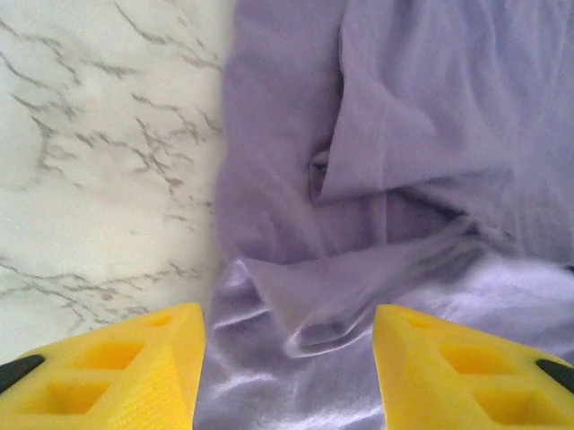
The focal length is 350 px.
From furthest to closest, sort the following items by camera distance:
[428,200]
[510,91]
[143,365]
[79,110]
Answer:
[510,91] → [428,200] → [79,110] → [143,365]

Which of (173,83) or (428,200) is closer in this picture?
(173,83)

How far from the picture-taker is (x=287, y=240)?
0.142 metres

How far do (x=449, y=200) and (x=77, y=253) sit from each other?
0.523 feet

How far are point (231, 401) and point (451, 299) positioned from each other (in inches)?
4.35

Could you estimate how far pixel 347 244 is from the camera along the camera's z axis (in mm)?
155

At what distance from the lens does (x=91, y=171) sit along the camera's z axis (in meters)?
0.114

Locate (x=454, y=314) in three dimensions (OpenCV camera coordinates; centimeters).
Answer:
(8.5, 5.2, 17.7)

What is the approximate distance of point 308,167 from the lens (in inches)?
5.72

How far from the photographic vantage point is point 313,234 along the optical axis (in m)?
0.145

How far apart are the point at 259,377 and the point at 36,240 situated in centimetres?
9.6

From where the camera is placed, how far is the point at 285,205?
14.0cm

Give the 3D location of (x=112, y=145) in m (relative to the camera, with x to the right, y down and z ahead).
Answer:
(-0.057, -0.023, 0.116)

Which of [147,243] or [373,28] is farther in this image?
[373,28]

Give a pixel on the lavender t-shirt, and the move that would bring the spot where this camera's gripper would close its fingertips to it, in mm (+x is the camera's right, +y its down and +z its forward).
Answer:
[377,134], offset (38, -63, 55)

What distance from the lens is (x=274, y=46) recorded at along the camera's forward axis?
5.31 inches

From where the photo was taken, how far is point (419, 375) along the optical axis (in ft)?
0.214

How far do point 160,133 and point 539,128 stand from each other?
209mm
